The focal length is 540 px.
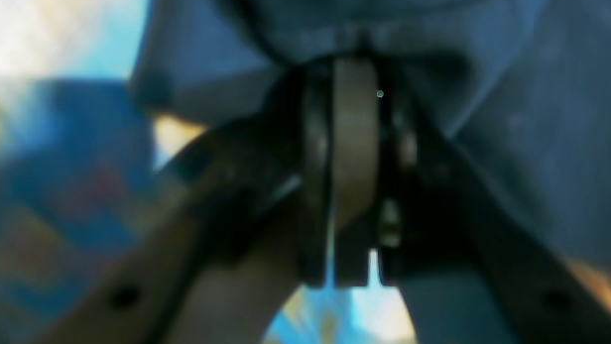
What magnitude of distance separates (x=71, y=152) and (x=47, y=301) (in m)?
0.03

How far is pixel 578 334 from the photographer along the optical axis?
2.33 inches

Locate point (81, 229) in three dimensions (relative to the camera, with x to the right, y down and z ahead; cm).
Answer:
(-3.7, 0.9, 9.6)

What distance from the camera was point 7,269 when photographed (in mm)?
94

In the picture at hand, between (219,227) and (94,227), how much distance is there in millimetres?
30

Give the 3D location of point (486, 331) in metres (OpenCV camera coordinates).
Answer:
(0.023, 0.020, 0.067)

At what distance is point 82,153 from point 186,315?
0.04 metres

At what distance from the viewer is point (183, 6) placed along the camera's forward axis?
0.09m

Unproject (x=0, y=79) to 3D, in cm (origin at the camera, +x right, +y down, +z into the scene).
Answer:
(-4.7, -1.5, 8.7)

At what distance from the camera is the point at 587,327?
0.197 feet

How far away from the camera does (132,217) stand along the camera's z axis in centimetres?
9.7

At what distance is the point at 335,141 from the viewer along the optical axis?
0.301 feet

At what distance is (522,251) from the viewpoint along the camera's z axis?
7.2cm

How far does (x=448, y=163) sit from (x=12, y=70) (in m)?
0.07

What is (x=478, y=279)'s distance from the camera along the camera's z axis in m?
0.07

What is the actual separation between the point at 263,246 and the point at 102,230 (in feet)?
0.10

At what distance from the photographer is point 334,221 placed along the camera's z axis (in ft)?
0.31

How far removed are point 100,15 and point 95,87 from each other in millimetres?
12

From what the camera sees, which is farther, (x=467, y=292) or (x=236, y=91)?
(x=236, y=91)
